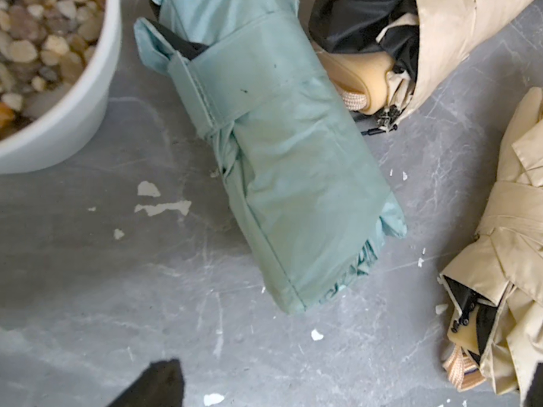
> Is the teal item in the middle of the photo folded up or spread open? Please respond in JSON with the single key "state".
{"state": "folded up"}
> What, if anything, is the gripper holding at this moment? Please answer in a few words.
Nothing visible
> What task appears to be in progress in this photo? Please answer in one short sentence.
The gripper appears to be positioned to pick up or sort umbrellas.
> Depth reading at the loose beige umbrella at (x=461, y=0)?
179 mm from the camera.
> Would you say the point at (x=123, y=261) or the point at (x=389, y=269) is farther from the camera?
The point at (x=389, y=269) sits farther back.
> Determine whether the point at (x=220, y=331) is positioned farther from the camera than the teal umbrella at (x=272, y=136).
Yes.
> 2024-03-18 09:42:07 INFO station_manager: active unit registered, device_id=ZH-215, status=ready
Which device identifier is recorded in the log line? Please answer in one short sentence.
The recorded device identifier is ZH-215.
